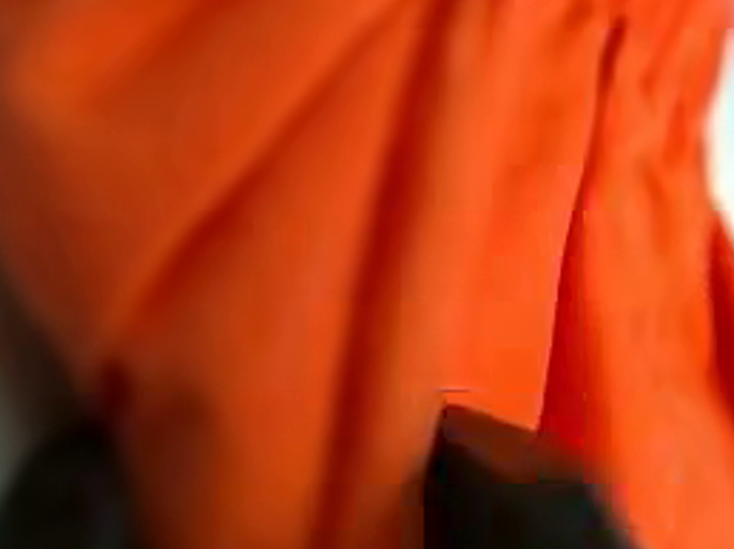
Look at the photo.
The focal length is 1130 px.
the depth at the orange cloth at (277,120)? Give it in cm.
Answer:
8.7 cm
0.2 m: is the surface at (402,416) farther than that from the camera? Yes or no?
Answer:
No
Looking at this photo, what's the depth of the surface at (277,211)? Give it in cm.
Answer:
8.6 cm
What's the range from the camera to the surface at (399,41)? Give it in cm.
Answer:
10.0 cm
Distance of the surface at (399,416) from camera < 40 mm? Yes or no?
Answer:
No
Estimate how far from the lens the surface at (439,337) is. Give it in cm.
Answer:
9.2 cm
